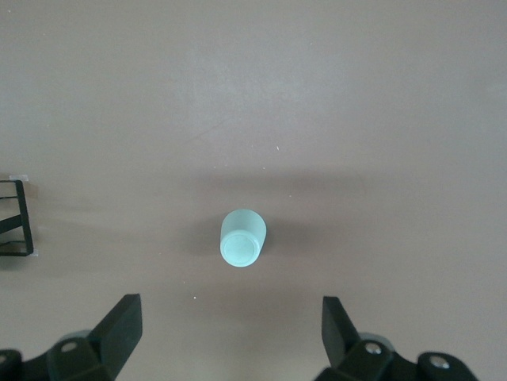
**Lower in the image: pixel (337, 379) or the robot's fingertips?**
Pixel (337, 379).

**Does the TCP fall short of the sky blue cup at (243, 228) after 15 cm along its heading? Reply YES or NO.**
YES.

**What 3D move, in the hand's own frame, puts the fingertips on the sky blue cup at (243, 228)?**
0.4 cm to the left, 2.5 cm down, 27.8 cm forward.

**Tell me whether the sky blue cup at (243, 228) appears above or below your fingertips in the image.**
Above.

